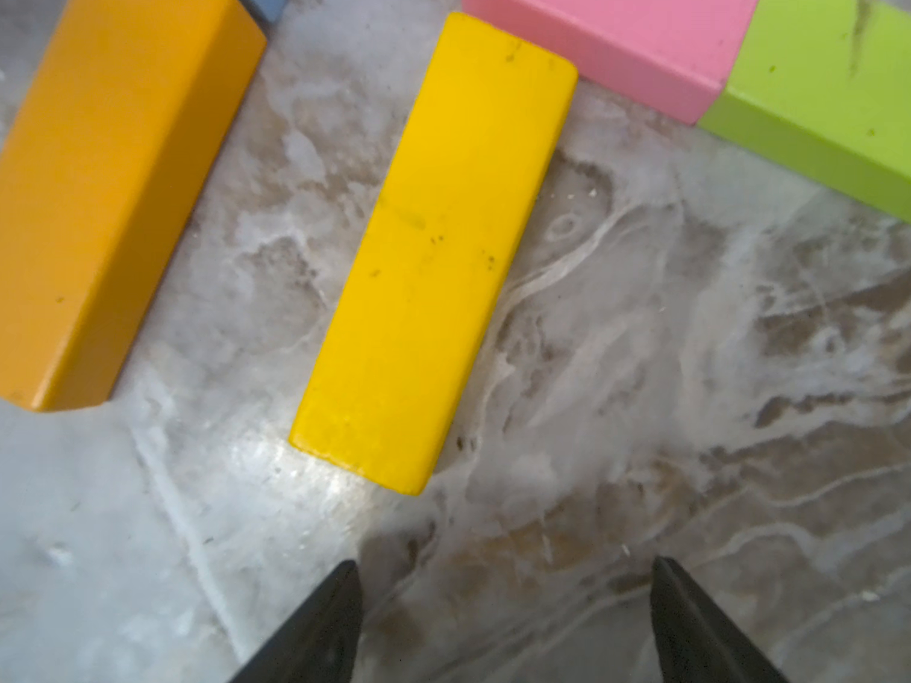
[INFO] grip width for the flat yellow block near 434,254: 3 centimetres
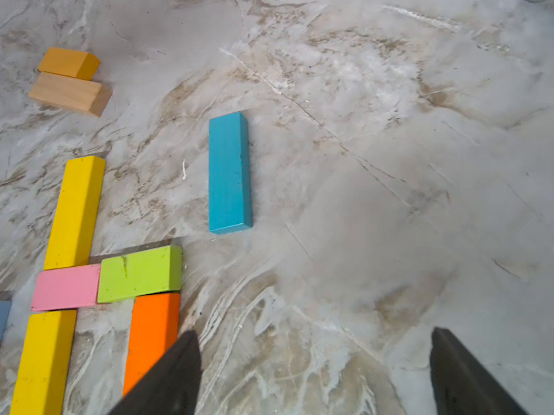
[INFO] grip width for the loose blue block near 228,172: 3 centimetres
